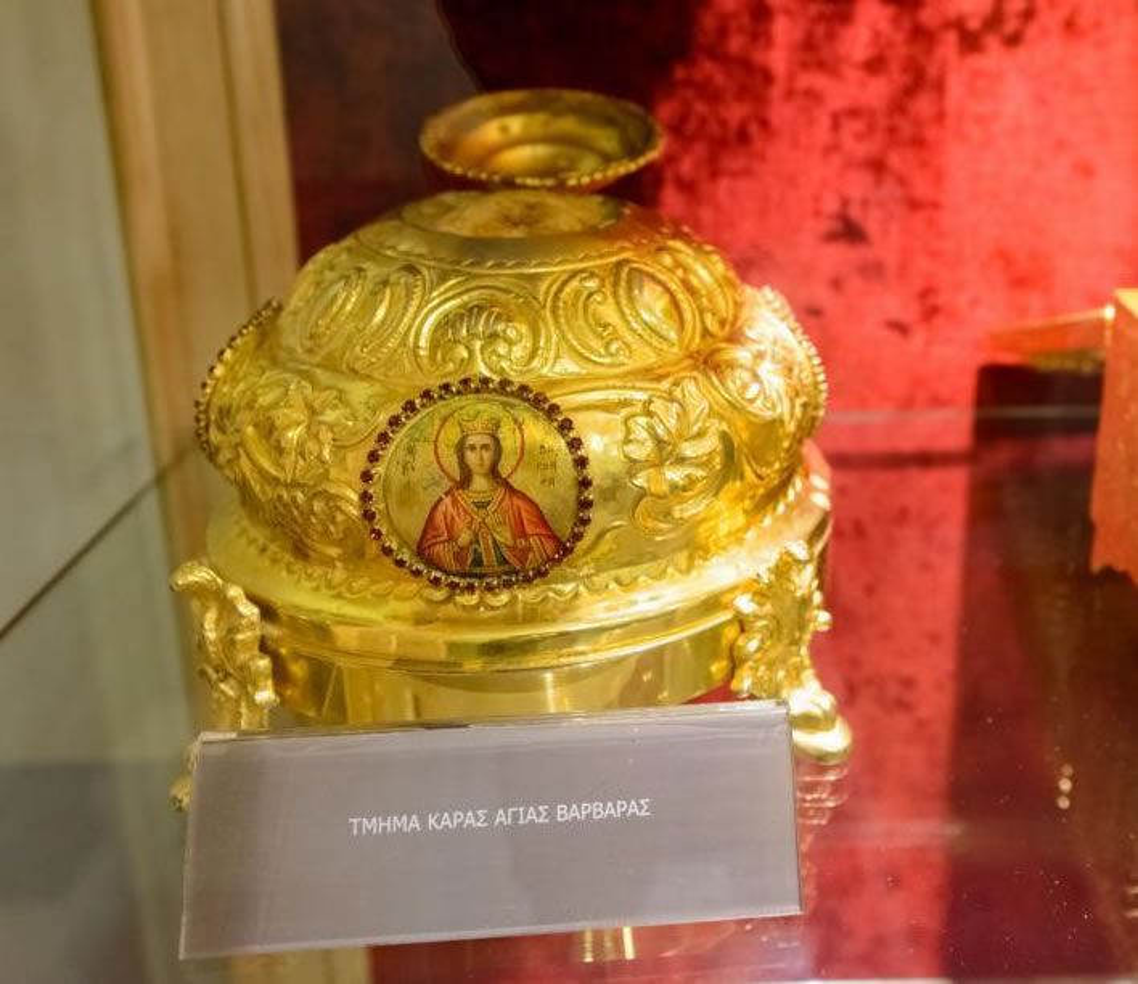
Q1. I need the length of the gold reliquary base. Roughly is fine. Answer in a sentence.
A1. The estimated length of the gold reliquary base is 166 millimetres.

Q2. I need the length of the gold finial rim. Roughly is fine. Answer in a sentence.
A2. The estimated length of the gold finial rim is 75 millimetres.

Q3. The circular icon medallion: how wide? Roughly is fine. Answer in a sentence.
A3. The real-world width of the circular icon medallion is close to 59 millimetres.

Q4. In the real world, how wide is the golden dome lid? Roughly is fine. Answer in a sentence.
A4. The estimated width of the golden dome lid is 160 millimetres.

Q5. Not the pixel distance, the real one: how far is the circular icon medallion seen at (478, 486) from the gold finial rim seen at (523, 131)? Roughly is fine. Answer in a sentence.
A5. The direct distance between the circular icon medallion seen at (478, 486) and the gold finial rim seen at (523, 131) works out to 162 millimetres.

